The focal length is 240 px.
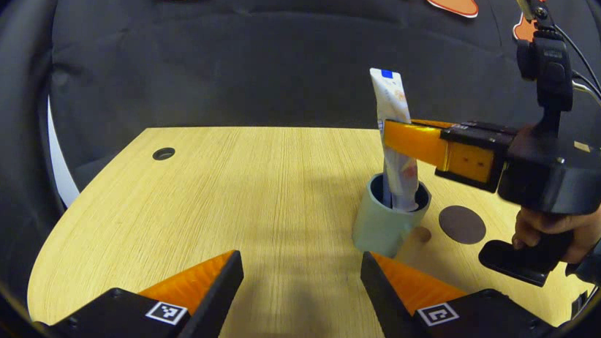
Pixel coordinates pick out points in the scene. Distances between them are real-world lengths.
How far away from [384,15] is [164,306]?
1.950 feet

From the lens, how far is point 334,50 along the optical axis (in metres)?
0.46

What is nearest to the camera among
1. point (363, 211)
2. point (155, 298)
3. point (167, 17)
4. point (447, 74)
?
point (155, 298)

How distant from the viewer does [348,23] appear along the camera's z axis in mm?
404

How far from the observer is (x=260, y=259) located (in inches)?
11.61

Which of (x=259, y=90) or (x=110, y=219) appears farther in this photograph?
(x=259, y=90)

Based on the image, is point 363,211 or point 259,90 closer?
point 363,211

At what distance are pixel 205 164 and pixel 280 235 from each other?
0.841 feet

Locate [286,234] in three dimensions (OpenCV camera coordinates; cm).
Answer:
(-2.1, 11.1, 33.7)

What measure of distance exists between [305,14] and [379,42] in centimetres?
18.2

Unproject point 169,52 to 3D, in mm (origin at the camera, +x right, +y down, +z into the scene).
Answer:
(-315, -311, 430)

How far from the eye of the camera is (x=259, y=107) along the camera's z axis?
22.31 inches

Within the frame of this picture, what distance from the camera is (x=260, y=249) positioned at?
30.9 centimetres

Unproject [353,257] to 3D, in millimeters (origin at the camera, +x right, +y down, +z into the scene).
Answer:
(73, 140, 299)

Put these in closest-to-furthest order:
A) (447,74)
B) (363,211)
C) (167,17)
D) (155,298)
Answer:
(155,298)
(363,211)
(167,17)
(447,74)

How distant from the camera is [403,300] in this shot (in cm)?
8.4

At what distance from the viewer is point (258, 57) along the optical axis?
1.530 feet

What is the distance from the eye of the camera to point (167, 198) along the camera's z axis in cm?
38.1

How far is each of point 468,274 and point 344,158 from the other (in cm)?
37.5

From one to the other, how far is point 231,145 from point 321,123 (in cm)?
24.2

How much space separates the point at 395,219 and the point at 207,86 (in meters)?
0.53

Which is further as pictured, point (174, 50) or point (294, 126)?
point (294, 126)

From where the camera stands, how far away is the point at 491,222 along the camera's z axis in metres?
0.34
